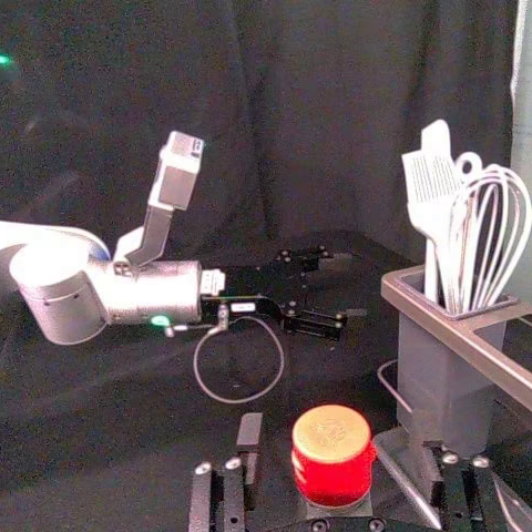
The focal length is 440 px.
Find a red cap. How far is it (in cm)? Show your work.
Pixel: (333, 453)
Edges: (292, 456), (375, 456)
Size in pixels = 375 - 292 = 83 px
Actual size: about 3.0 cm
Depth = focal length * actual size / size in pixels = 440 * 3.0 / 83 = 15.9 cm
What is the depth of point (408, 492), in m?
0.313
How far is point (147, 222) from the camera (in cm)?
32.3
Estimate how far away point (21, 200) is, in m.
0.698
